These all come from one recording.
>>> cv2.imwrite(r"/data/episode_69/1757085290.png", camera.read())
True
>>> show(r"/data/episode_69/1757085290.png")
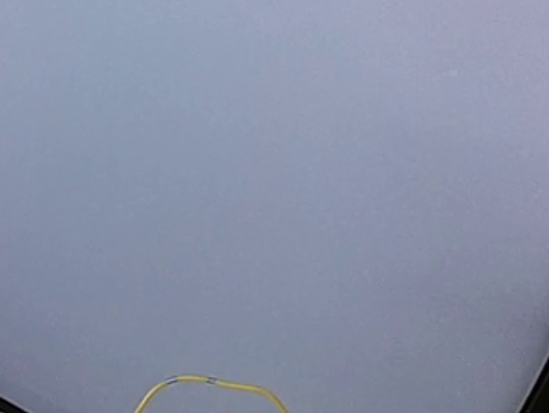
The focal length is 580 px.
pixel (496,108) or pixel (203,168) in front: pixel (496,108)
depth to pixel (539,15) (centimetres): 42
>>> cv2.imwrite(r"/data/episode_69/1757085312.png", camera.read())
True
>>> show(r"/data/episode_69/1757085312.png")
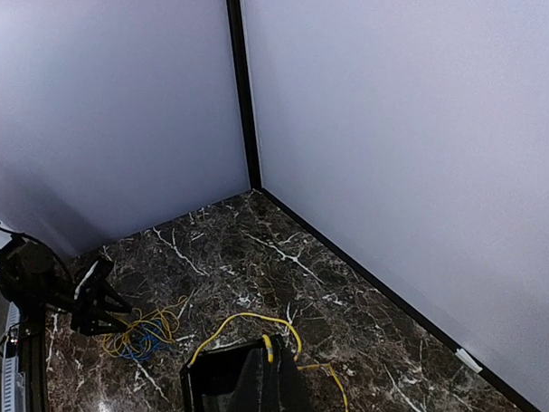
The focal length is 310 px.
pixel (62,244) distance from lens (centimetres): 77
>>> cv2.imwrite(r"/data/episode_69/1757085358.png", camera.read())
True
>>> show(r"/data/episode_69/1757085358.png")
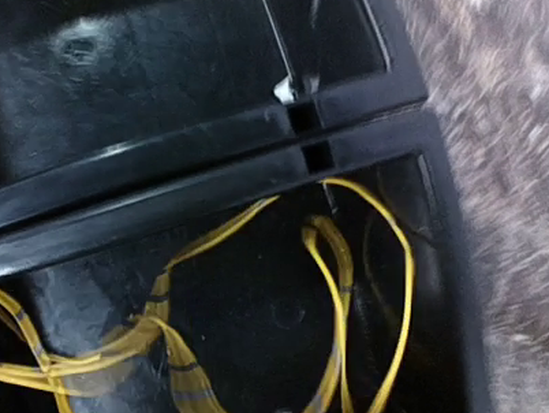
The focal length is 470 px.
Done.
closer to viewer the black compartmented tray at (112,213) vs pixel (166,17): black compartmented tray at (112,213)
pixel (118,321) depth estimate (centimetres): 17
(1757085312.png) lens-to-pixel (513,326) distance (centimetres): 36
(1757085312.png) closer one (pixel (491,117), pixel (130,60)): pixel (491,117)
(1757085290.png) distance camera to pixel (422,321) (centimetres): 54
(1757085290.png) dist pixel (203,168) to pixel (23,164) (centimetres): 23
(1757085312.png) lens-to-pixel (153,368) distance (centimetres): 48
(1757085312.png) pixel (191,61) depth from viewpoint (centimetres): 78
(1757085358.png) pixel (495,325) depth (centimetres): 21
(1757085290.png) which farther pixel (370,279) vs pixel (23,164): pixel (23,164)
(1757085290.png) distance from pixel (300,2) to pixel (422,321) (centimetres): 32
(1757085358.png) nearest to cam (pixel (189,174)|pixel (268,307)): pixel (189,174)
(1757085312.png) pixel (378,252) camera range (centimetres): 63
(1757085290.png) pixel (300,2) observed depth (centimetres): 48
